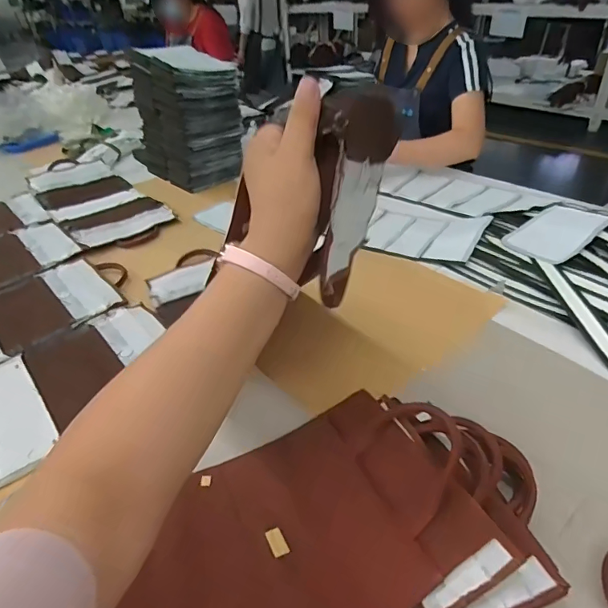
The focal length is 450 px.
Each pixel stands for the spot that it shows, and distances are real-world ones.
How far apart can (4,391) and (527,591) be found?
0.73 meters

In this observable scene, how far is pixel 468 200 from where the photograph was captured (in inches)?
43.92

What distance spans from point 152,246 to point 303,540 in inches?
29.93

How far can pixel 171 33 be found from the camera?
7.308ft

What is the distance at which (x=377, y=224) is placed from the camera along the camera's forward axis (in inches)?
40.23

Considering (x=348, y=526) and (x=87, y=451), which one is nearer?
(x=87, y=451)

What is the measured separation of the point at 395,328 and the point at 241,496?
0.40m

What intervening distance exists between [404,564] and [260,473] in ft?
0.60

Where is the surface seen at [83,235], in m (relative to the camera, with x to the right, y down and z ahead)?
(-0.522, -0.163, 1.071)

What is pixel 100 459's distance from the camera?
0.926 ft

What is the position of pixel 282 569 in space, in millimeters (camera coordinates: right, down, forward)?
(-21, 258, 438)

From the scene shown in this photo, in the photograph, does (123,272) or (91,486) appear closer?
(91,486)

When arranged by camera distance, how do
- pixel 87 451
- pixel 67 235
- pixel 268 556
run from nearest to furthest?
pixel 87 451, pixel 268 556, pixel 67 235

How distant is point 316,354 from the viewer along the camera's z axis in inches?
29.71

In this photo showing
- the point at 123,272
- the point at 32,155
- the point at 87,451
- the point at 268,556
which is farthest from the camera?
the point at 32,155

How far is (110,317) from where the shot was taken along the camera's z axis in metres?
0.82

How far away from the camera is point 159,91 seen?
3.967 feet

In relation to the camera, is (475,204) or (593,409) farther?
(475,204)

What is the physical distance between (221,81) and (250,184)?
1.02 m

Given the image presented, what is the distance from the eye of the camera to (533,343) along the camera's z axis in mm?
725

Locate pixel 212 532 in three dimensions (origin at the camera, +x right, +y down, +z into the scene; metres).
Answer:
(-0.094, 0.237, 0.468)

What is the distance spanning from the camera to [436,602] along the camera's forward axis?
0.40 metres

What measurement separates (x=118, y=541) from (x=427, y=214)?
3.154ft
